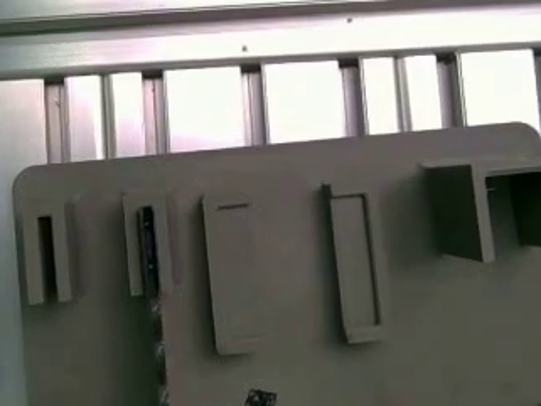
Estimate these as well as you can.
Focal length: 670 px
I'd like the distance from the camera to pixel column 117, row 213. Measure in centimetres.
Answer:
25 cm.
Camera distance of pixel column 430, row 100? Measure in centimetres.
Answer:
28 cm.
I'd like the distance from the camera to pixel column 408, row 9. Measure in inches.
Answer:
11 in.
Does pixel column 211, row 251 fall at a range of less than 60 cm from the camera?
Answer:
Yes.
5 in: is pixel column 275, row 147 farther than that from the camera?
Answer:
Yes.
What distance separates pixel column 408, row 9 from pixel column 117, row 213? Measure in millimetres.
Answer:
143 mm.
